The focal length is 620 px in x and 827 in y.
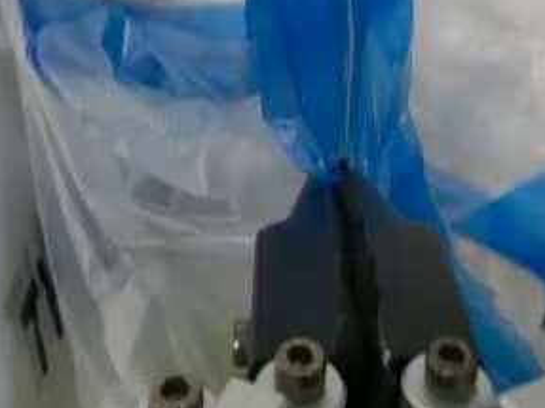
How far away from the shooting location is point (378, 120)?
135mm

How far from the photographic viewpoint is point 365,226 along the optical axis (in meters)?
0.111

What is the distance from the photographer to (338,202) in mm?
121

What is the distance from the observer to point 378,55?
0.439 ft

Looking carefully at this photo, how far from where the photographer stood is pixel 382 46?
0.134 metres

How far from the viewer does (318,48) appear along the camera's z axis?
126mm
